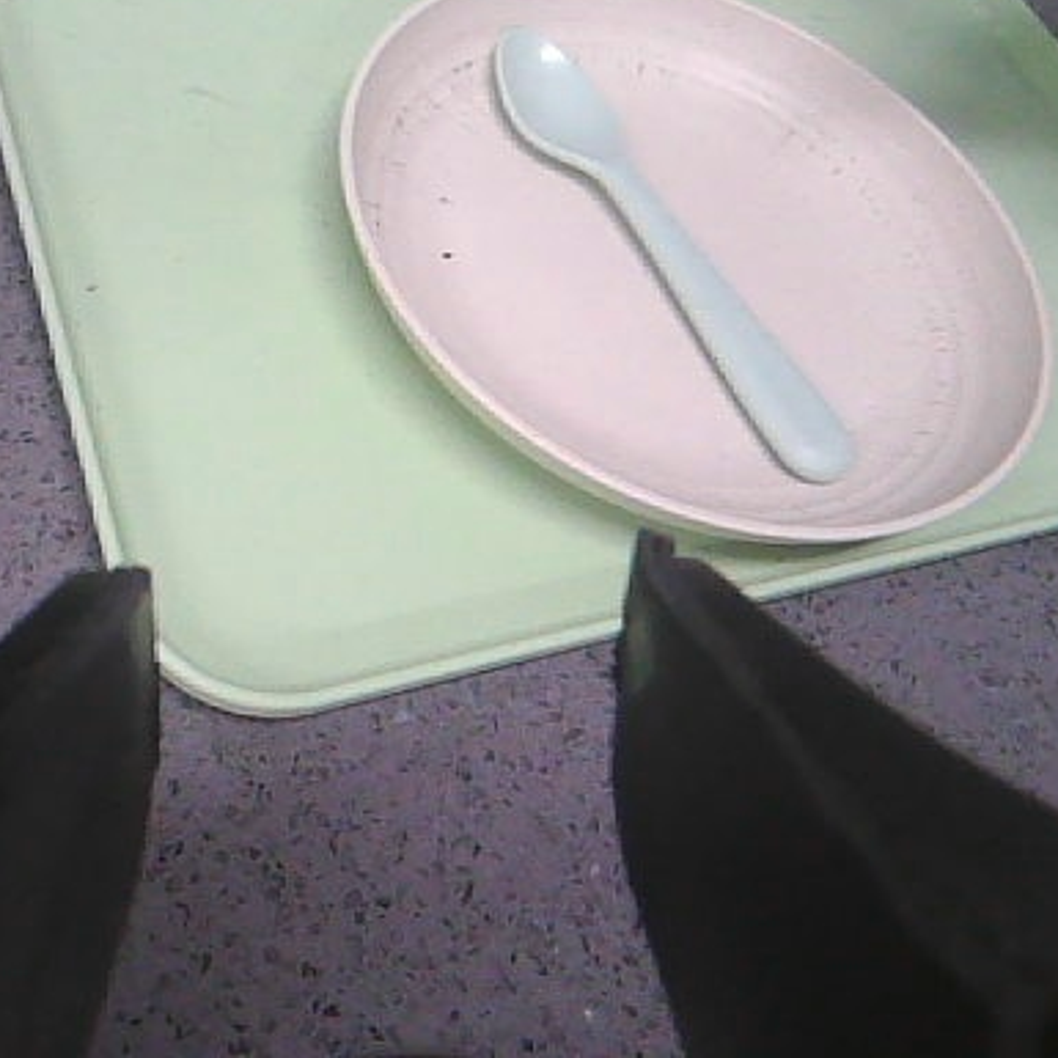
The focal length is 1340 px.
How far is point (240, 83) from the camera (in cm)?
38.4
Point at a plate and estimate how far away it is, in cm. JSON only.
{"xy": [834, 204], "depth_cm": 41.0}
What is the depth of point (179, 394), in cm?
31.5
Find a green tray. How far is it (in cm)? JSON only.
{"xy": [344, 542], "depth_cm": 30.3}
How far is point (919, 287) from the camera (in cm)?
39.2
